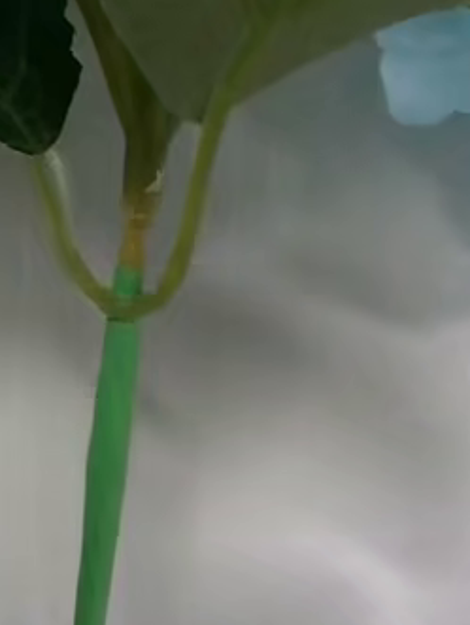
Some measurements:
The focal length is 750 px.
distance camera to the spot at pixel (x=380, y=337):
119 mm
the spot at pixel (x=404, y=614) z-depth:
123 mm
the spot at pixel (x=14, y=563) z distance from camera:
111 mm
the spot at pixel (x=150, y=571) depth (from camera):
115 mm
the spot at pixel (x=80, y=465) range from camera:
112 mm
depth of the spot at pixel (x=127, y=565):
114 mm
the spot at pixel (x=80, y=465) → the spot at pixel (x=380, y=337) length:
51 mm
